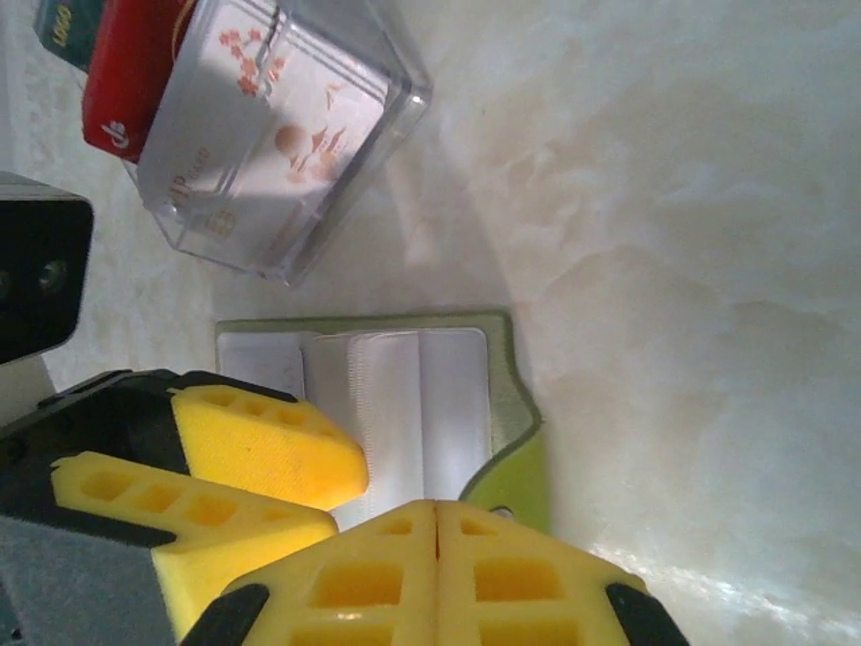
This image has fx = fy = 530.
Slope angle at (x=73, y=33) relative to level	44°
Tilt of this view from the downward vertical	42°
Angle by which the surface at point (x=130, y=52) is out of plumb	30°
